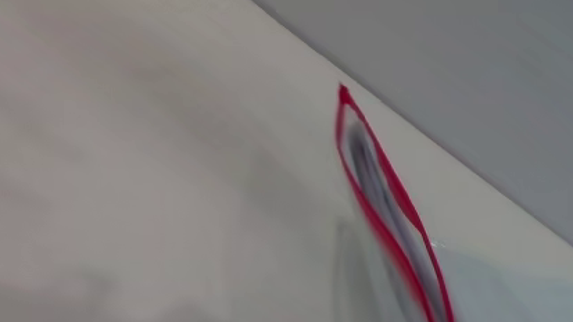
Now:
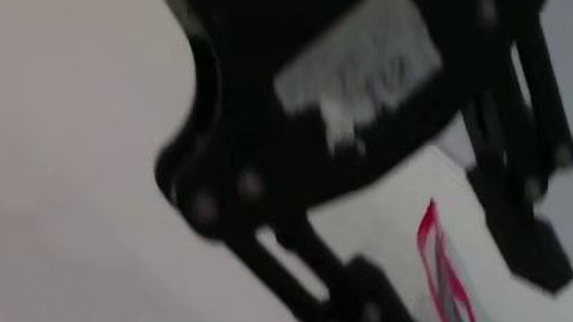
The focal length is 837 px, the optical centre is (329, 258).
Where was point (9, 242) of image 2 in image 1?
out of view
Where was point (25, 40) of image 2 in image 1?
out of view
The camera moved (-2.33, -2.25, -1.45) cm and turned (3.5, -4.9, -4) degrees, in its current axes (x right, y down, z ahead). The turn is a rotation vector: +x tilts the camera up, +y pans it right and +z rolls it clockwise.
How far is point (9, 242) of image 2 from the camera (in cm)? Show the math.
Match in image 1: out of view, so can't triangulate
Depth by eye ≈ 42.4 cm
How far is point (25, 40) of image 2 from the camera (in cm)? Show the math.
Match in image 1: out of view, so can't triangulate
Depth by eye ≈ 56.9 cm
